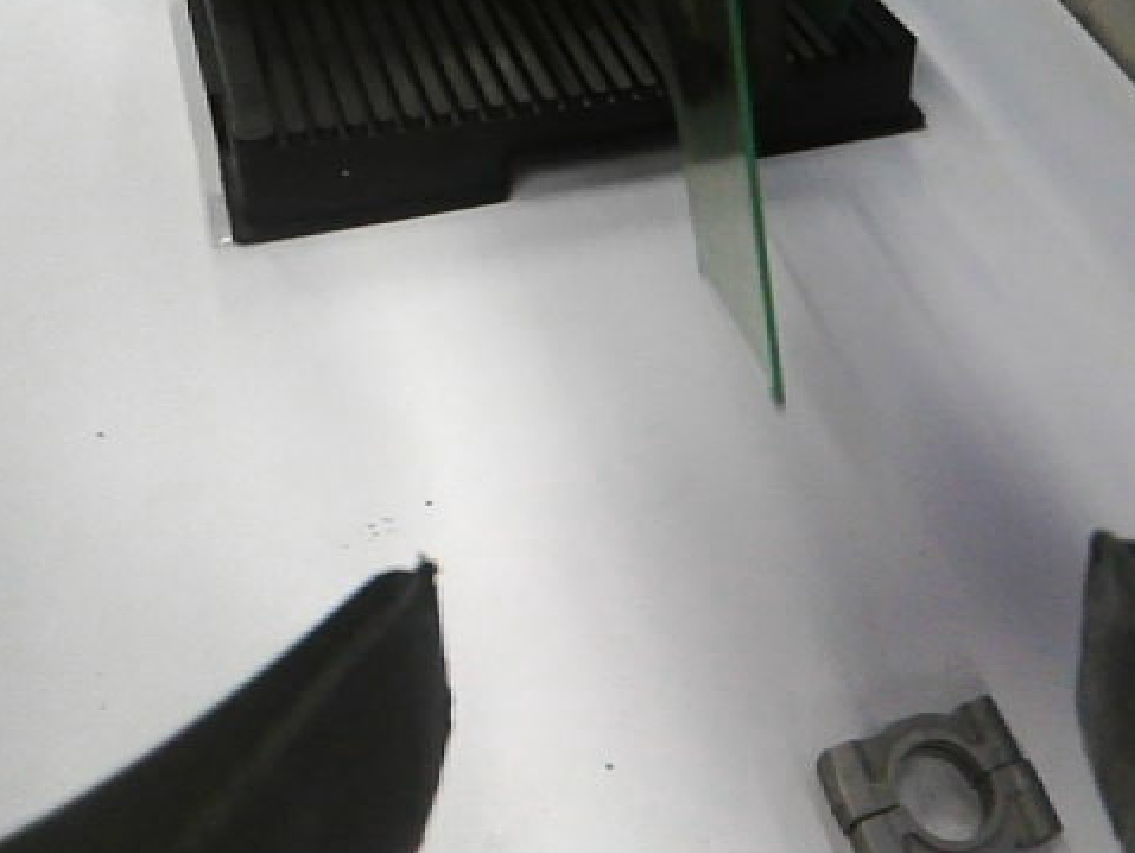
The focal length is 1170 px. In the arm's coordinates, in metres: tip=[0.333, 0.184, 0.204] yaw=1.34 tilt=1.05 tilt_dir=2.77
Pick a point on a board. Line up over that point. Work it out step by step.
Board: at (734, 184)
Where the gripper would land: below the image
Gap right in the image ≈ 0.002 m
Gap up in the image ≈ 0.088 m
Image right, in the arm's axes = (cos(yaw), sin(yaw)) = (cos(1.34), sin(1.34)) = (0.229, 0.973)
Image up, in the arm's axes = (-sin(yaw), cos(yaw)) = (-0.973, 0.229)
Move = gap right * image right + gap up * image up = 0.002 * (0.229, 0.973) + 0.088 * (-0.973, 0.229) = (-0.085, 0.022) m
Target = tip + move = (0.333, 0.184) + (-0.085, 0.022) = (0.248, 0.206) m
Distance to move = sqrt((-0.085)^2 + 0.022^2) = 0.088 m
Lined up before the move (within 0.02 m)? 0.088 >= 0.02, so no
